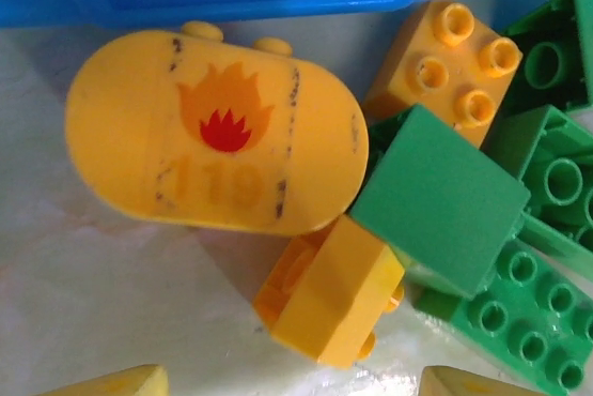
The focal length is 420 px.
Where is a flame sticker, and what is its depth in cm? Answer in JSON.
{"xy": [225, 117], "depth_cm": 8.7}
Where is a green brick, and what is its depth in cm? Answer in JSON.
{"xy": [434, 199], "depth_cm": 9.9}
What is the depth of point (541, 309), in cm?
12.1
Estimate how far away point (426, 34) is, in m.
0.110
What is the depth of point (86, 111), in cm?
8.1
